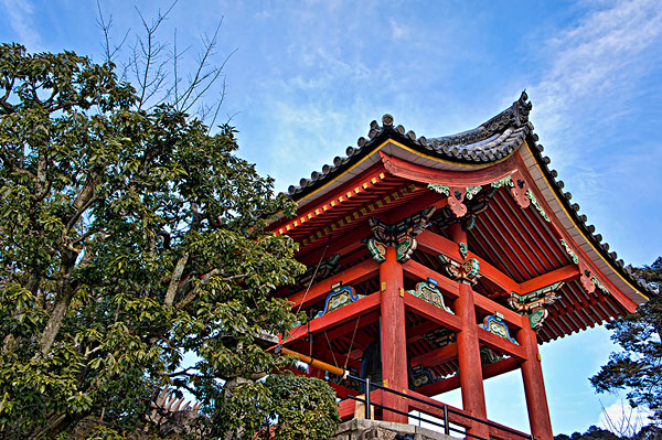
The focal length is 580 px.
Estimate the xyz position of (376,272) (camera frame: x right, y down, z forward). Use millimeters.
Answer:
(818, 946, 10367)

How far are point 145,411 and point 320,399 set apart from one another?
2.14 m

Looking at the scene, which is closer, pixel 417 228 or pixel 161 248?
pixel 161 248

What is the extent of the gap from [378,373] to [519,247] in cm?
435

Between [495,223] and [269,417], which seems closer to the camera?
[269,417]

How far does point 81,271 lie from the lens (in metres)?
6.51

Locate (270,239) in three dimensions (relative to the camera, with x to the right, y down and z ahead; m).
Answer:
(-0.82, 0.27, 7.87)

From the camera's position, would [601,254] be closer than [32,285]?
No

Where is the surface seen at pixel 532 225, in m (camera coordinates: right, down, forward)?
(4.40, 0.12, 12.69)

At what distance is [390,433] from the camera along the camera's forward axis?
7895 mm

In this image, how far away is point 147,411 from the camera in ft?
22.8

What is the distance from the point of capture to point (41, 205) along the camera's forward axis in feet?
21.1

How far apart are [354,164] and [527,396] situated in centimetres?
618

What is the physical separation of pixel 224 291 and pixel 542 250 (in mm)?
8325

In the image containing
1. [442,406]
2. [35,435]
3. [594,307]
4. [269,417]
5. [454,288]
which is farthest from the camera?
[594,307]

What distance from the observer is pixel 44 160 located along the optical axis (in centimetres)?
664

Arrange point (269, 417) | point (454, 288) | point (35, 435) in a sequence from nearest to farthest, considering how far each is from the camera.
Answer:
point (35, 435)
point (269, 417)
point (454, 288)

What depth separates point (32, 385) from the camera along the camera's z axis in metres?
5.24

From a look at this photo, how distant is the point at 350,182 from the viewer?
9672 millimetres

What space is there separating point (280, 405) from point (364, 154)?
409 centimetres

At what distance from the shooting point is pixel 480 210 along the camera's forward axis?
1184 cm

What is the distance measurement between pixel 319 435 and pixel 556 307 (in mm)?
8666

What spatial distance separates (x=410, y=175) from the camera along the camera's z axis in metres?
9.39
